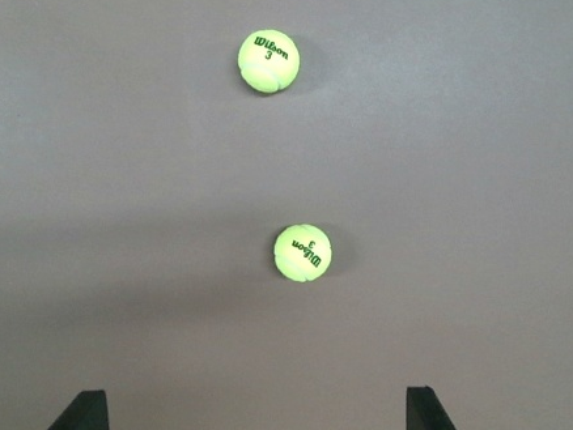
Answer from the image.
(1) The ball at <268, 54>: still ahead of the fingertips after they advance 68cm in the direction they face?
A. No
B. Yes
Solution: A
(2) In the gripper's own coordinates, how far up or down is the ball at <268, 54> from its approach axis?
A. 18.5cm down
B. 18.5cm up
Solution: B
